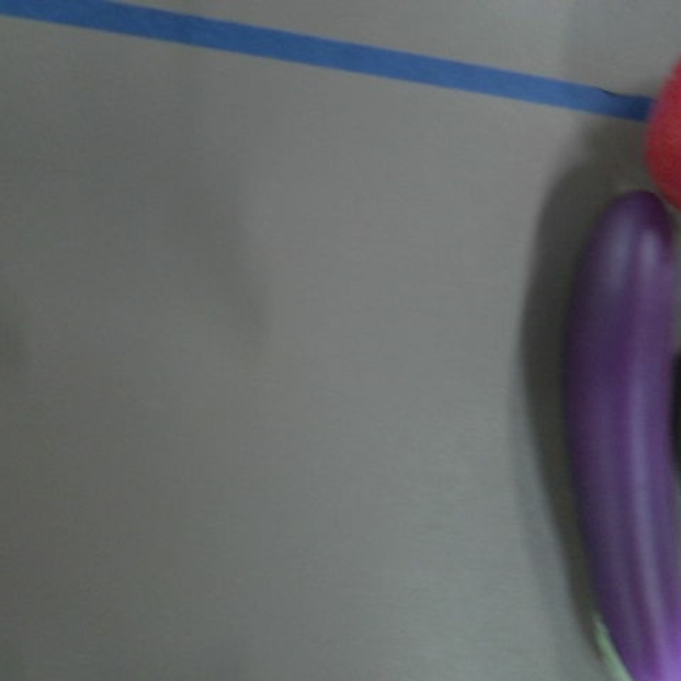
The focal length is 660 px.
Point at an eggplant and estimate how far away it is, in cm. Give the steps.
Pixel: (617, 362)
Opposite edges: (567, 440), (670, 435)
Size in pixels = √((670 - 567)² + (440 - 435)²) = 103 px
True size ≈ 3.8 cm
Distance = focal length · true size / size in pixels = 660 · 3.8 / 103 = 24.3 cm
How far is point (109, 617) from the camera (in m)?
0.263
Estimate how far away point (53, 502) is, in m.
0.252
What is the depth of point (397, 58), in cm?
24.3
